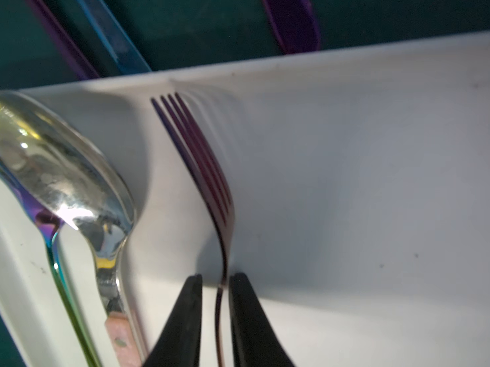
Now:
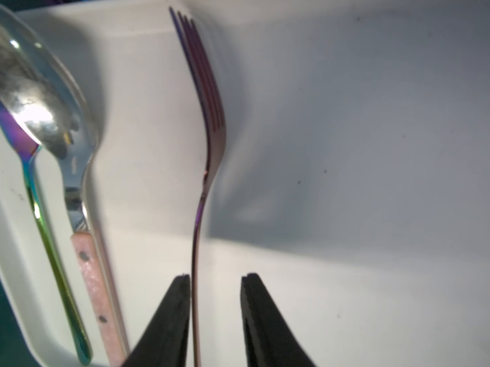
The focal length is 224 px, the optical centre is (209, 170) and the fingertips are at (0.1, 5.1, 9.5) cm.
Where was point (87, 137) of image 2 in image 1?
[125, 223]
